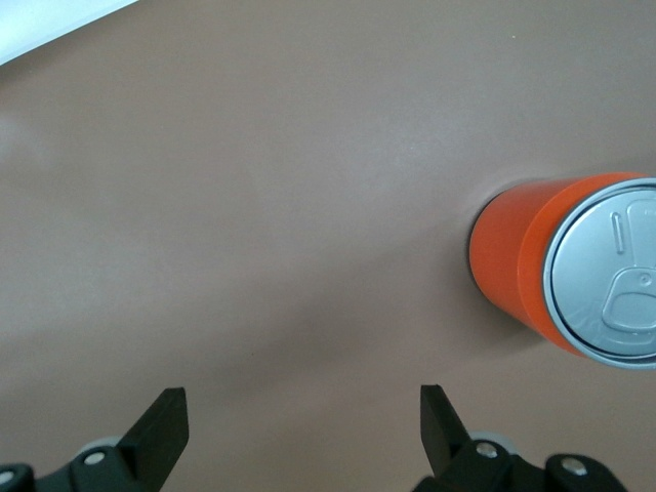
Operator: How far are the fingers' ends from the can? Reply in plain English.
Robot: The fingertips are 11.1 inches from the can.
